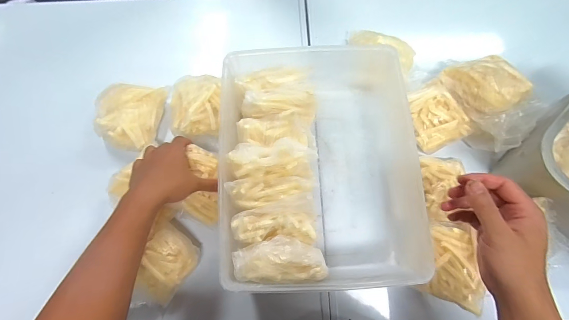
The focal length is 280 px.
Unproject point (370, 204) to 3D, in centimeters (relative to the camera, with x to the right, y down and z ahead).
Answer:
(15.4, 7.9, 50.2)

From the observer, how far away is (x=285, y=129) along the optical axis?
0.454 m

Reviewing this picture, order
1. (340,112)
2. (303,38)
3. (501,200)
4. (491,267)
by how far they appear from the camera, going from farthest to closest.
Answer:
1. (303,38)
2. (340,112)
3. (501,200)
4. (491,267)

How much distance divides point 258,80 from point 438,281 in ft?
1.405

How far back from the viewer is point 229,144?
0.433 metres

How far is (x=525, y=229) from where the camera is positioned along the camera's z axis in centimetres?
28.3

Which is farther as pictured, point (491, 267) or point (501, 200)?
point (501, 200)

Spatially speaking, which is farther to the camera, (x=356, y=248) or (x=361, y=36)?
(x=361, y=36)

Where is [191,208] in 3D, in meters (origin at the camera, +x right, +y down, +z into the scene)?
(-0.151, 0.080, 0.460)

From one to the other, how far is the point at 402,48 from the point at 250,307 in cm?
54.7

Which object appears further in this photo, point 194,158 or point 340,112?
point 340,112

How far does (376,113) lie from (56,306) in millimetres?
531

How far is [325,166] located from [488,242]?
0.284m

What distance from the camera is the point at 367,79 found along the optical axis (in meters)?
0.534

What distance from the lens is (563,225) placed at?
1.451ft

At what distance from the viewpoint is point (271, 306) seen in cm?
47.4

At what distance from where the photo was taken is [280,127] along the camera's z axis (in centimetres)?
45.1

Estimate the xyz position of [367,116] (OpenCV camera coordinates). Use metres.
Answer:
(0.161, -0.084, 0.542)

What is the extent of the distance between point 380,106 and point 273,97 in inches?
8.61

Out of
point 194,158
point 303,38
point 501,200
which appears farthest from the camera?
point 303,38

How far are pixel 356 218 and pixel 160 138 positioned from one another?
0.395 metres

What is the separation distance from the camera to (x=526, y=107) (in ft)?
1.479

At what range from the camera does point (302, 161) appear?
437 millimetres
